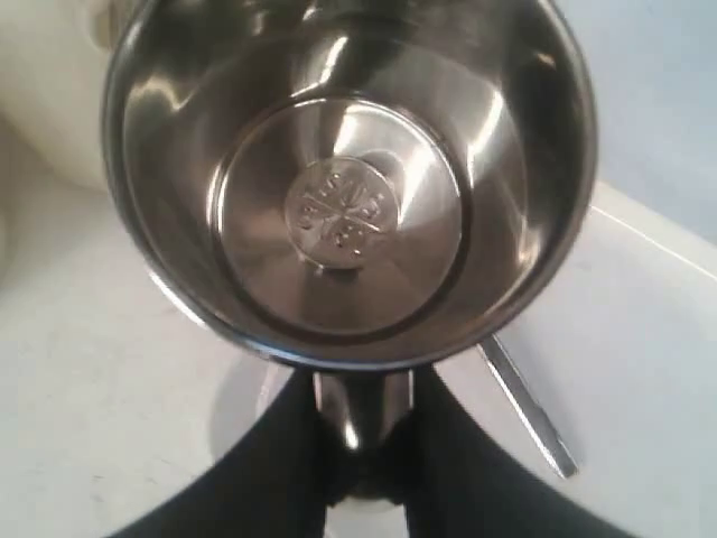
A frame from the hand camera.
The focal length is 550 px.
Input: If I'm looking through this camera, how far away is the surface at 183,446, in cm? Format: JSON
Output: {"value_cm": 24.3}
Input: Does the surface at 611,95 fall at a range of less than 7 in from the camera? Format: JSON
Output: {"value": false}
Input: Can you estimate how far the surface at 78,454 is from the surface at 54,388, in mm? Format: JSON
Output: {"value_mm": 33}
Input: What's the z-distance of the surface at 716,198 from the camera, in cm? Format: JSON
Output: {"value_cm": 31.9}
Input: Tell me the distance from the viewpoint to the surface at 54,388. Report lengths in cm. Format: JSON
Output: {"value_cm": 25.2}
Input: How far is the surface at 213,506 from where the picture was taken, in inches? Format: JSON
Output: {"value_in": 2.5}
